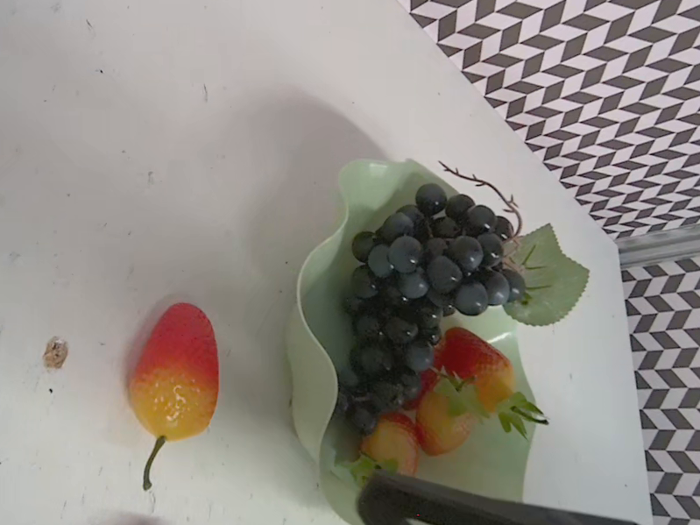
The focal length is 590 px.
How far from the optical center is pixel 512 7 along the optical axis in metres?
0.572

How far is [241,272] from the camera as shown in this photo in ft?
1.056

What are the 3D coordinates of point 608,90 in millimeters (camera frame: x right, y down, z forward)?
(254, -172, 679)

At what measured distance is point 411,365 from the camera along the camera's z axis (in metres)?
0.360

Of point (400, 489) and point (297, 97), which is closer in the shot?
point (400, 489)

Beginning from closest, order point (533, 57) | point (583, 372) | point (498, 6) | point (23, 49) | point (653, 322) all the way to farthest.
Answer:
point (23, 49), point (498, 6), point (533, 57), point (583, 372), point (653, 322)

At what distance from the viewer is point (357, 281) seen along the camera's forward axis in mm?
357

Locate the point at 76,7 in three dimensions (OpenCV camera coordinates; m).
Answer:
(-0.130, -0.115, 0.253)

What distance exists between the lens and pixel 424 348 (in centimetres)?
36.1

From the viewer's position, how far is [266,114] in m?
0.360

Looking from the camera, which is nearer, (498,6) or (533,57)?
(498,6)

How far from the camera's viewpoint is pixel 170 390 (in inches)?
9.55

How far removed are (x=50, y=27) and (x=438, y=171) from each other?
0.368 m

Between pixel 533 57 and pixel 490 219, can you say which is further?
pixel 533 57

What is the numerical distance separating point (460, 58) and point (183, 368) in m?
0.478

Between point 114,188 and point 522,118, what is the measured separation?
0.550 m

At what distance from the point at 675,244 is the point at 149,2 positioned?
0.824 m

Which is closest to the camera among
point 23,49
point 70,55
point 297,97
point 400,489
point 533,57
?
point 400,489

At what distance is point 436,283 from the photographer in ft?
1.110

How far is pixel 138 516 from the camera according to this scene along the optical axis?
25.1 centimetres

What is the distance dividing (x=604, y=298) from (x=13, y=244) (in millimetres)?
762

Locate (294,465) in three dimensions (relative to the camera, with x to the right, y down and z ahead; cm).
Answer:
(-3.3, 10.1, 33.5)
